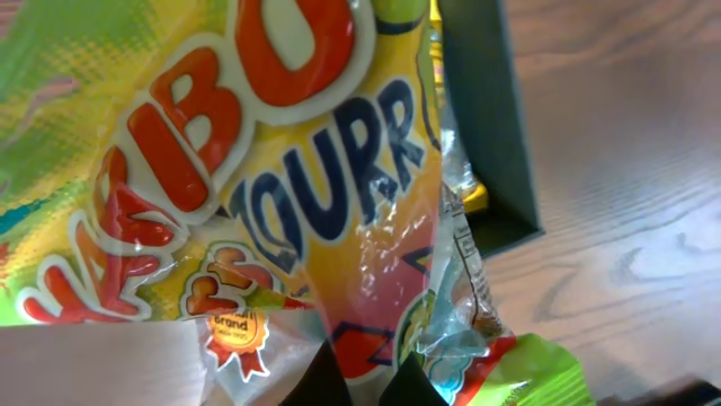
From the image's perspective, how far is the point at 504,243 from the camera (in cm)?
22.3

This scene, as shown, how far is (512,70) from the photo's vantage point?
0.656 ft

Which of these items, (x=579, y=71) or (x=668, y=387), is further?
(x=668, y=387)

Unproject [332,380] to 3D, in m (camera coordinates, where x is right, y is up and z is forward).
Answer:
(-0.005, -0.030, 0.062)

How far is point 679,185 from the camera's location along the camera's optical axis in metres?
0.351

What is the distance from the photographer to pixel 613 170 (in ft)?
1.070

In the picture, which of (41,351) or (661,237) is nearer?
(41,351)

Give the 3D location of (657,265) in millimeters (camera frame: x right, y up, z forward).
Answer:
(298, -62, 367)

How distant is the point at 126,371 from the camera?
0.252 meters

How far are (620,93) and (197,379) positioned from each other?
41.1cm

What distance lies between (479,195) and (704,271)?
324mm

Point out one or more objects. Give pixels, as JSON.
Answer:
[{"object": "Haribo packet", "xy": [259, 193]}]

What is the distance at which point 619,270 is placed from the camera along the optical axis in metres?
0.354

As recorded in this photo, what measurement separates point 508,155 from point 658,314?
31.1 centimetres

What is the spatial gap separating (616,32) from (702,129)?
14.1 cm

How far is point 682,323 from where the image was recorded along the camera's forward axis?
1.299ft

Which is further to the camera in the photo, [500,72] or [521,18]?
[521,18]

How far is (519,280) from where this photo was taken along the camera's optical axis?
12.77 inches
